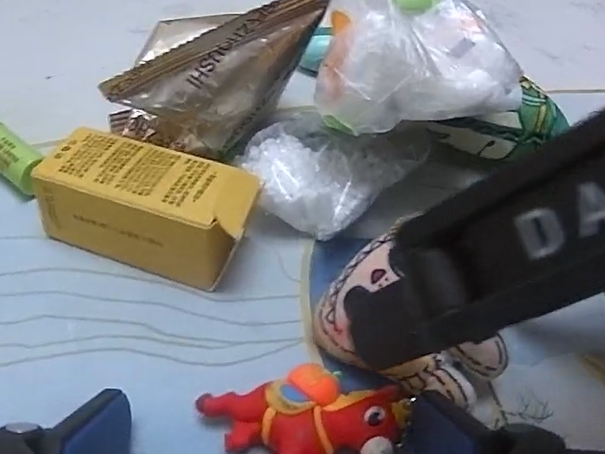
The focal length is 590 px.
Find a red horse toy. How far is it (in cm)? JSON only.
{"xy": [304, 417], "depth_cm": 15.1}
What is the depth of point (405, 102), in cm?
17.8
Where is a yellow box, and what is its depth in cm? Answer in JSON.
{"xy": [167, 213], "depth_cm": 18.1}
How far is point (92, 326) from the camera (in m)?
0.187
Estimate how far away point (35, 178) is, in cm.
19.2
